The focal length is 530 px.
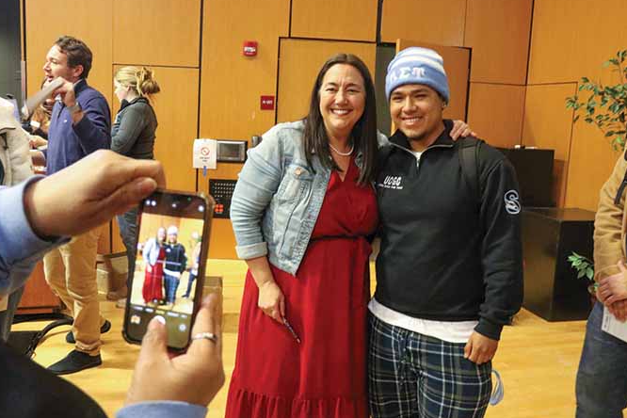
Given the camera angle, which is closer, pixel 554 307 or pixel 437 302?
pixel 437 302

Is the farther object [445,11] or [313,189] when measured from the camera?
[445,11]

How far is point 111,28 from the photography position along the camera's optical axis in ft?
17.2

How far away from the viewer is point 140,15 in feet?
17.3

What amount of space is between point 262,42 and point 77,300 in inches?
136

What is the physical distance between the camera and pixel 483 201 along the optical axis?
1.57 meters

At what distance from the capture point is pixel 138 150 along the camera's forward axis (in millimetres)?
3344

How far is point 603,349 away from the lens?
70.2 inches

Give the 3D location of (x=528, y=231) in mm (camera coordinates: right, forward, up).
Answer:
(1776, 4364, -183)

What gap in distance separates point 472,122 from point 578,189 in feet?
4.44

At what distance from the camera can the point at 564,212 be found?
14.6 feet

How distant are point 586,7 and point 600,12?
196 millimetres

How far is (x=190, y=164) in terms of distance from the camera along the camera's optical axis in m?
5.51

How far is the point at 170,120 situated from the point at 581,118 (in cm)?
400

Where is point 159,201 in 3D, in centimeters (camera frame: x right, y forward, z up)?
(-23, 78, 1)

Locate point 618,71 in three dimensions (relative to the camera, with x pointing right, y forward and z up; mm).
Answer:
(2621, 4540, 1183)

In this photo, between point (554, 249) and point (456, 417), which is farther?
point (554, 249)

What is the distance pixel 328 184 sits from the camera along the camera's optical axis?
5.75 ft

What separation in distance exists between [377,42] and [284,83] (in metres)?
1.08

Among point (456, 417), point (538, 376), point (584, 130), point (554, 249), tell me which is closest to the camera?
point (456, 417)

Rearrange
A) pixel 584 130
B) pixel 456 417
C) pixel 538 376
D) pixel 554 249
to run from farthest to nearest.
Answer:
pixel 584 130
pixel 554 249
pixel 538 376
pixel 456 417

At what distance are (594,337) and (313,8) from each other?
14.9 feet

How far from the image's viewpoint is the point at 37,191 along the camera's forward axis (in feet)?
2.02
